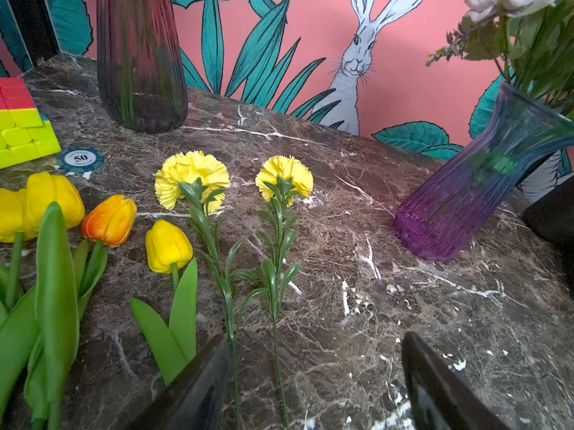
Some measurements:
<question>The poker chip - right of the hand or not? (yes/no)</question>
<answer>no</answer>
<question>How much more forward travel do the fingers need to be level with the poker chip in meters?</question>
<answer>about 0.197 m</answer>
<question>Is the yellow tulip at (169, 248) less than 0.09 m away from the gripper tips or not? (yes/no)</question>
<answer>no</answer>
<question>In gripper-forward terms, how far away is the purple vase at (447, 209) from the tips in meters?</question>
<answer>about 0.220 m</answer>
